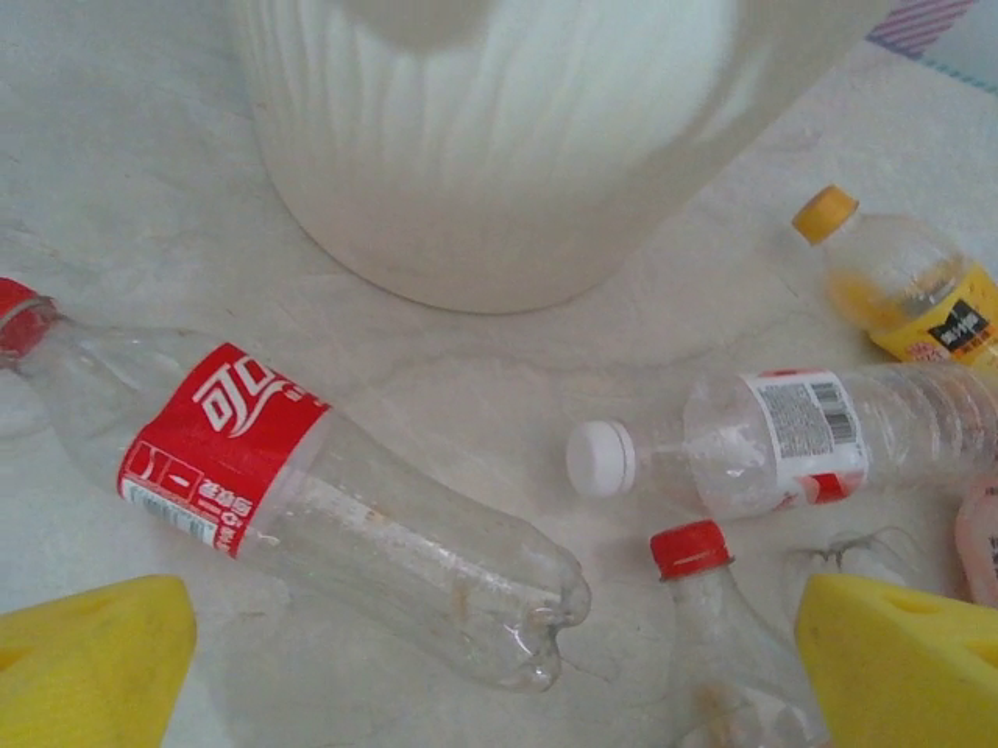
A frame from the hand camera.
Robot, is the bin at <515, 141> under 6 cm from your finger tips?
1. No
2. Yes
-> 1. No
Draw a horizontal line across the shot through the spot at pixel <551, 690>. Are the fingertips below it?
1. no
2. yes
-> 1. no
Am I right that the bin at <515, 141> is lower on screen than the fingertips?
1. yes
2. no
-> 2. no
